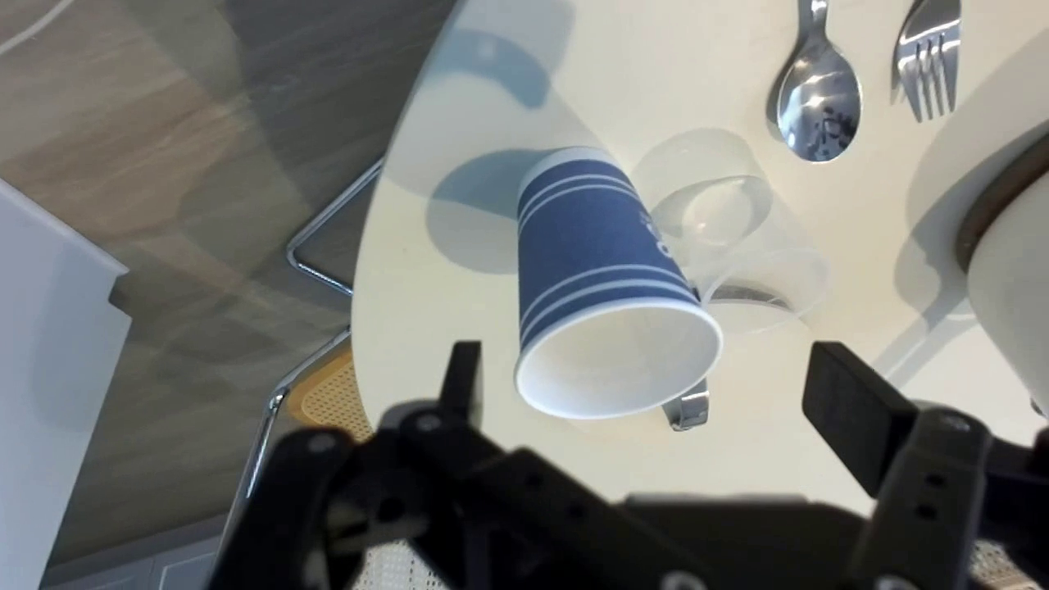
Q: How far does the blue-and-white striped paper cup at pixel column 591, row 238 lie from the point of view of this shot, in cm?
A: 26.3 centimeters
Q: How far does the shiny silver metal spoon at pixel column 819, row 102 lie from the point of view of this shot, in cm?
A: 28.7 centimeters
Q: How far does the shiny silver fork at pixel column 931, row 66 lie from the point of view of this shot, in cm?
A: 28.8 centimeters
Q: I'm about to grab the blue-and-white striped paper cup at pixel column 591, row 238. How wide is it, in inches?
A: 2.9 inches
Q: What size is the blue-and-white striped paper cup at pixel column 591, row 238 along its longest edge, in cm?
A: 12.5 centimeters
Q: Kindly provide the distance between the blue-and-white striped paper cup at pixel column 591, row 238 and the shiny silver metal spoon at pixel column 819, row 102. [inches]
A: 5.2 inches
